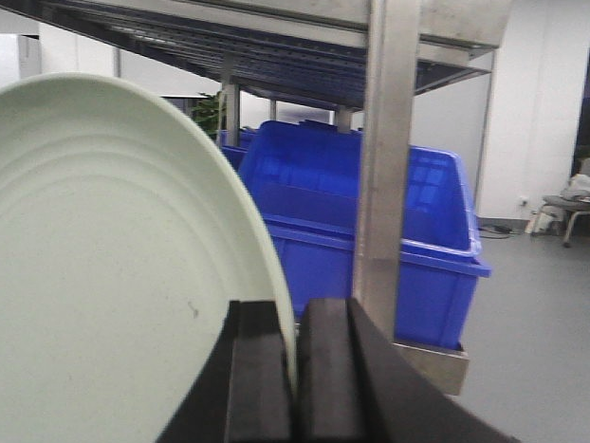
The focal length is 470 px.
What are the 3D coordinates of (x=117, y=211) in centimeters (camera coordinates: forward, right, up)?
(16.9, -6.4, 0.4)

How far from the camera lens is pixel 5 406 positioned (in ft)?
0.586

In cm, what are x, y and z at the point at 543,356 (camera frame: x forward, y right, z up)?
(219.8, 114.3, -61.8)

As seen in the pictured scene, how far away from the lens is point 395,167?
0.660 m

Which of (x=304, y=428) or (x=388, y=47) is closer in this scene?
(x=304, y=428)

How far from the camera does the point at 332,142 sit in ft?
3.340

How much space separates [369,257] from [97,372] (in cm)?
55.9

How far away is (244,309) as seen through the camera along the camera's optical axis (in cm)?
11.2

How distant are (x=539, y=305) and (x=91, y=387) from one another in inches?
120.45

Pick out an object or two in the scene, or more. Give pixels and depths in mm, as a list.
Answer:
- post [389, 154]: 657 mm

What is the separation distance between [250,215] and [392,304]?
603mm

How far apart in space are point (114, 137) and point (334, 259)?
2.017 ft

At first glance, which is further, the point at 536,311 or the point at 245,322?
the point at 536,311

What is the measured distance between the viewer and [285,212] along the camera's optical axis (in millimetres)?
928

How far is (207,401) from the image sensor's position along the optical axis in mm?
79

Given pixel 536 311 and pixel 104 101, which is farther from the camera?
pixel 536 311

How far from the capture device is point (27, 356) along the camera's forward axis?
178mm

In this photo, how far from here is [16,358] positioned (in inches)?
7.03
